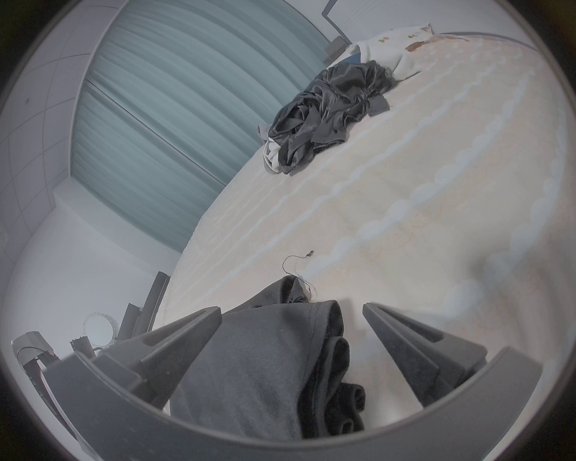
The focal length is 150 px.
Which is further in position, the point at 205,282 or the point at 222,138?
the point at 222,138

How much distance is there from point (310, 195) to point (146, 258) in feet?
9.255

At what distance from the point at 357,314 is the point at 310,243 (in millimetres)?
86

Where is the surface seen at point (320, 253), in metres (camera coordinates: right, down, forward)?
(0.032, 0.021, 0.146)

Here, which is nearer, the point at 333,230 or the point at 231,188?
the point at 333,230

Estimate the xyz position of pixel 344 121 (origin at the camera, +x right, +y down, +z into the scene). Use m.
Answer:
(0.104, -0.200, 0.238)

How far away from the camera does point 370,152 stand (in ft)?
0.556

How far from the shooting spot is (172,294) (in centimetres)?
64.0

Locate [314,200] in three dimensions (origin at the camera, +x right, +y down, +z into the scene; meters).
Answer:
(0.036, -0.040, 0.199)

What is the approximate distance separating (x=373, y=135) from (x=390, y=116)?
0.055m

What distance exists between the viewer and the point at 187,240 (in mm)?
2182

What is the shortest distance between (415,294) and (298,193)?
0.674 ft

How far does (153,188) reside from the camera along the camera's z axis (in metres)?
1.529

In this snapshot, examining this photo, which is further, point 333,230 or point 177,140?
point 177,140

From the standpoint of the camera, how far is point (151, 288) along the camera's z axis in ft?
5.670

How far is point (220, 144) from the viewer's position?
1.335 m

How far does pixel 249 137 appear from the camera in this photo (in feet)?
4.318

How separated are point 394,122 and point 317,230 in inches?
7.57

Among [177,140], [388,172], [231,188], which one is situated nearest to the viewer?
[388,172]

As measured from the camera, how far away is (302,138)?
0.267 m

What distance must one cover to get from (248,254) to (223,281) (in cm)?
7.9

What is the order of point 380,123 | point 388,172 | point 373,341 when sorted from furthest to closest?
point 380,123, point 388,172, point 373,341

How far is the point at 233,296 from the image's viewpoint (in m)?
0.220
